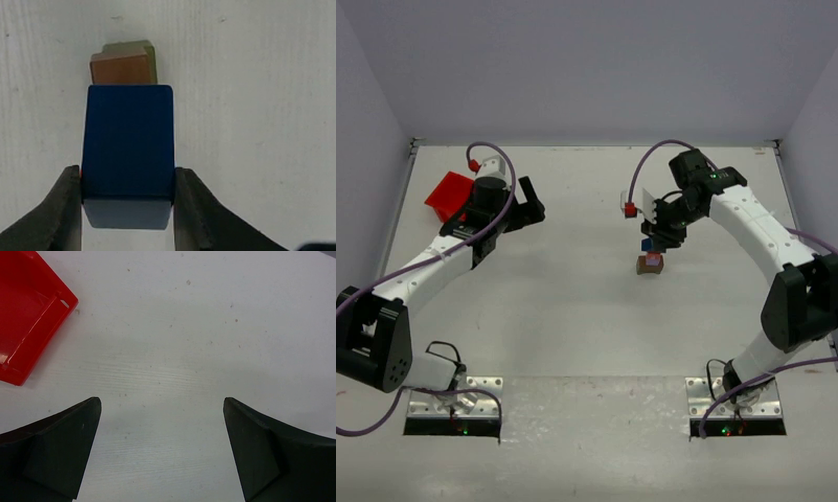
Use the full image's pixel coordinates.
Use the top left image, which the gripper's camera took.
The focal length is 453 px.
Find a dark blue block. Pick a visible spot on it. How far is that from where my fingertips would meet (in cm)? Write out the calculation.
Where the fingertips would meet: pixel (133, 167), depth: about 14.9 cm
Dark blue block: pixel (128, 139), depth: about 13.7 cm
Ahead = object depth - fingertip depth = 13.7 - 14.9 = -1.2 cm
Right of the fingertips: about -0.1 cm
Down from the fingertips: about -1.0 cm
Straight-line distance = sqrt(ahead^2 + right^2 + down^2) = sqrt((-1.2)^2 + (-0.1)^2 + (-1.0)^2) = 1.6 cm
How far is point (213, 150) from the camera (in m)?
0.304
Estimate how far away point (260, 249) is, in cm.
7.9
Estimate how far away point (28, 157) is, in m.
0.298
